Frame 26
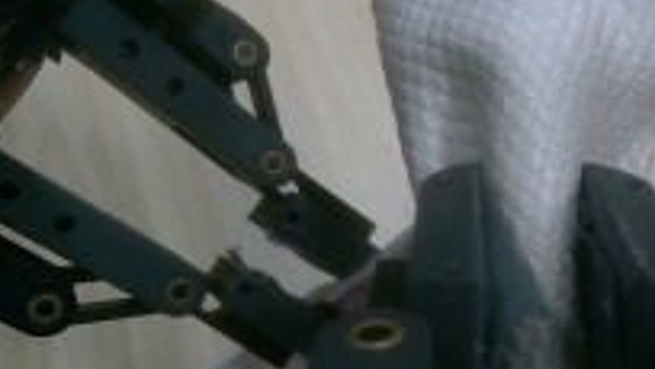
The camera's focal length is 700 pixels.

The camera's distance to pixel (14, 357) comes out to 0.214 metres.
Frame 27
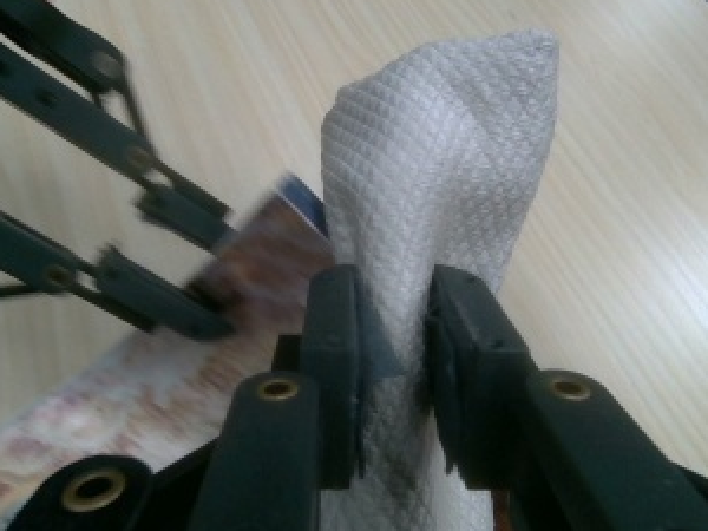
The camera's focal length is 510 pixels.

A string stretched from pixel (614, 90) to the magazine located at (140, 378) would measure 0.333 metres.
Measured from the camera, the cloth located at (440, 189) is 0.097 metres away.
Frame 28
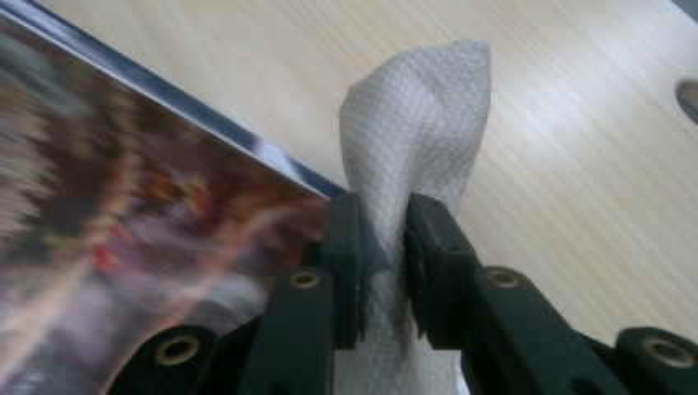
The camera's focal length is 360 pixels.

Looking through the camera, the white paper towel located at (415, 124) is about 0.101 metres away.
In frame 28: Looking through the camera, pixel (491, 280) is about 0.070 metres away.
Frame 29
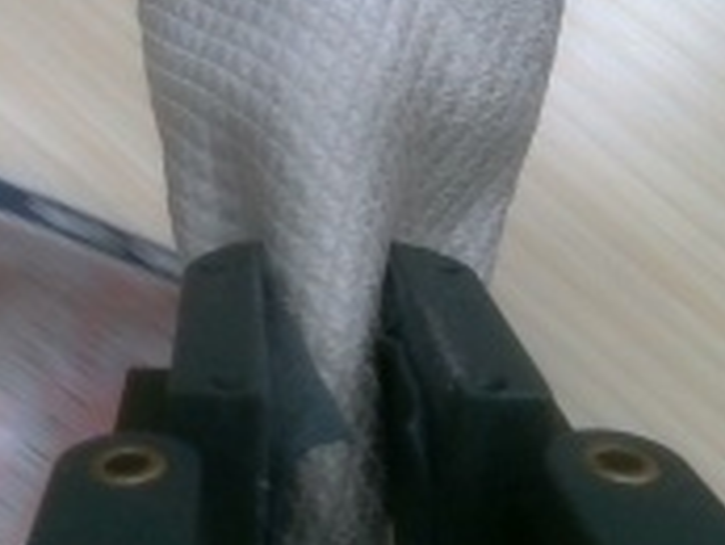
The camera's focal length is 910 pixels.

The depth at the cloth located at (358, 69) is 0.101 metres.
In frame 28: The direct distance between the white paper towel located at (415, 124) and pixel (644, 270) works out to 0.186 metres.
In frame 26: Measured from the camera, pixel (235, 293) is 0.145 metres away.
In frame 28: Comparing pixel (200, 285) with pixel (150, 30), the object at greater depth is pixel (150, 30).
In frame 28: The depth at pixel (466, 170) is 0.124 metres.
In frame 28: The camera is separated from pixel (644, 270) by 0.198 metres.
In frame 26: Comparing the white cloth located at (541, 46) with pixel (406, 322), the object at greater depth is the white cloth located at (541, 46).
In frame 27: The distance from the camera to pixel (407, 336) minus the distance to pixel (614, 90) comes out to -0.248 metres.
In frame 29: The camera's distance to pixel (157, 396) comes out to 0.088 metres.
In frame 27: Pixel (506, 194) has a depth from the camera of 0.110 metres.
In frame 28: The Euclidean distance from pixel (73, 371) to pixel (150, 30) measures 0.169 metres.
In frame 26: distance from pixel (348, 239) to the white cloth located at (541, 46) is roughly 0.074 metres
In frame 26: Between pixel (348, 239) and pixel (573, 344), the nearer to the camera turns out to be pixel (573, 344).
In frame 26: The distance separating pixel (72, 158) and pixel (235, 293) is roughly 0.123 metres.
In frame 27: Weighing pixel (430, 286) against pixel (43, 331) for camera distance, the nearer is pixel (430, 286).
